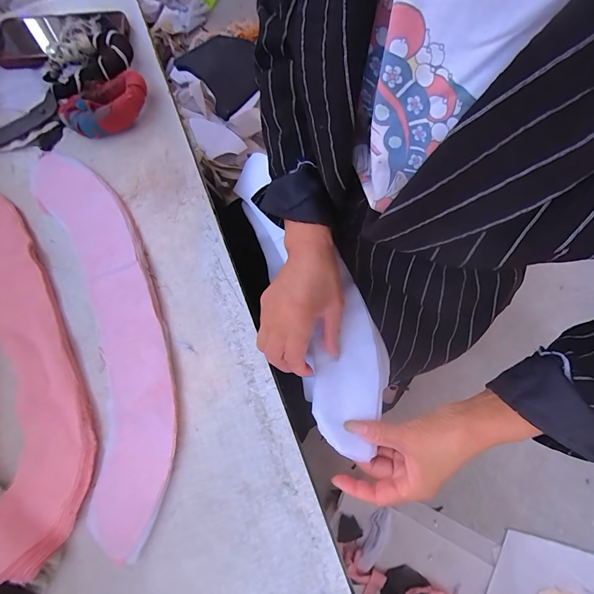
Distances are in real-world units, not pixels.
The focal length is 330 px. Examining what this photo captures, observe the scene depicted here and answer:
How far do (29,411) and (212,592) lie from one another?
24.0cm

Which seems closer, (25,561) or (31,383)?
(25,561)

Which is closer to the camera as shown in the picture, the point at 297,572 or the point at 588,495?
the point at 297,572

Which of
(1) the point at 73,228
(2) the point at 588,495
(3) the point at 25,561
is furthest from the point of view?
(2) the point at 588,495

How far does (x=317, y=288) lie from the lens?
302 mm

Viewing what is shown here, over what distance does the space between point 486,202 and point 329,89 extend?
129 millimetres

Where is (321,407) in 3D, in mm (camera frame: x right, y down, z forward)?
(25, 111, 324)

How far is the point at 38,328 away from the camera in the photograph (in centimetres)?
35.9

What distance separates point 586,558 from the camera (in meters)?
0.609

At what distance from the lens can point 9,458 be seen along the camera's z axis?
0.333m

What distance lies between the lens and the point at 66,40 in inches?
16.51

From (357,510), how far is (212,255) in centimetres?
59.8

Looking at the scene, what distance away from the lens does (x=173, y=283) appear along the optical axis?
364 mm

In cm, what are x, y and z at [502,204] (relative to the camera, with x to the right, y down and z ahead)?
(12.1, -5.4, 19.0)

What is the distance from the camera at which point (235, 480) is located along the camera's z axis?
1.021ft

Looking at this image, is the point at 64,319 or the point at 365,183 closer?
the point at 365,183

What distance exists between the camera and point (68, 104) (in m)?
0.416

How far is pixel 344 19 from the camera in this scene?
18.9cm

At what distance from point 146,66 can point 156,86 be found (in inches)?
1.08

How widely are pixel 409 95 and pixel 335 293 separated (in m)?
0.169

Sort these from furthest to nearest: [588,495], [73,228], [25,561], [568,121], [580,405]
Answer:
[588,495], [73,228], [25,561], [580,405], [568,121]

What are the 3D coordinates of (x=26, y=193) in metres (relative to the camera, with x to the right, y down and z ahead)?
(-0.331, -0.126, 0.419)

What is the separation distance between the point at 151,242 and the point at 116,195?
0.245 feet
